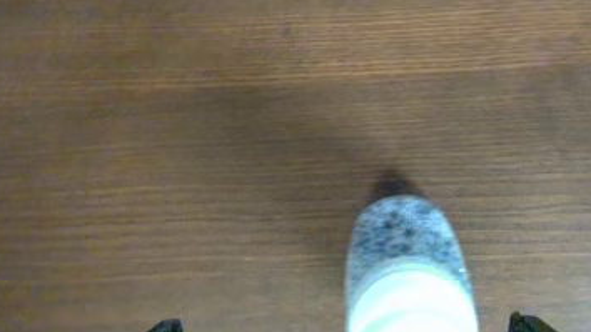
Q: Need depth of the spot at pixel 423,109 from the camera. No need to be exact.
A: Somewhere near 29cm.
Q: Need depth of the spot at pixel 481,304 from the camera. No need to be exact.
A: Somewhere near 29cm.
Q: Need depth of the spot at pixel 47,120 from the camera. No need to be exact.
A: Somewhere near 33cm.
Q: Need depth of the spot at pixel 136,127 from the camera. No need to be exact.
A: Somewhere near 32cm.
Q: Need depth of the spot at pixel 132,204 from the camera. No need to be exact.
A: Somewhere near 33cm.
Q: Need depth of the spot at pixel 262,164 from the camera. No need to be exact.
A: Somewhere near 31cm.
